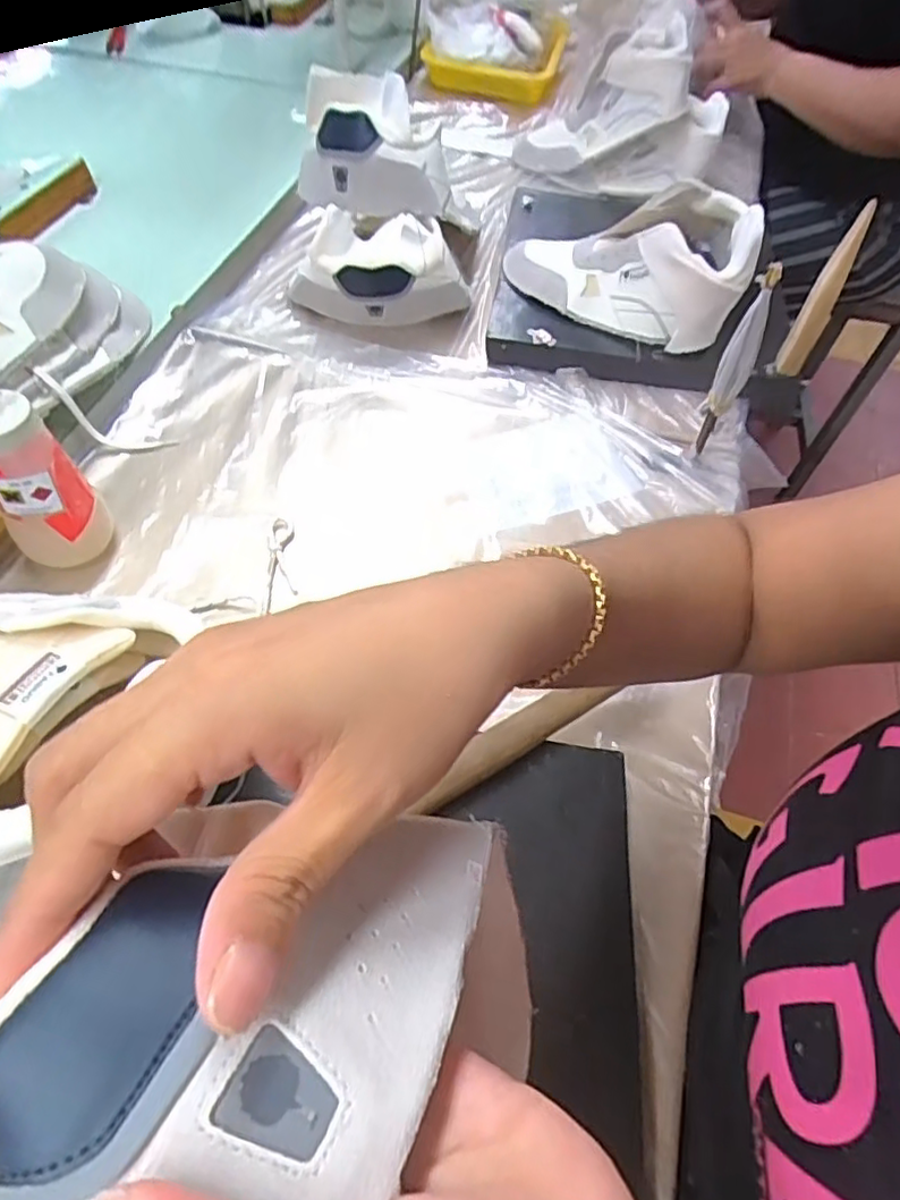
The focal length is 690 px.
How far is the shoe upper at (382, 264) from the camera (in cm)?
66.8
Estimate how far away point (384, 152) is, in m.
0.607
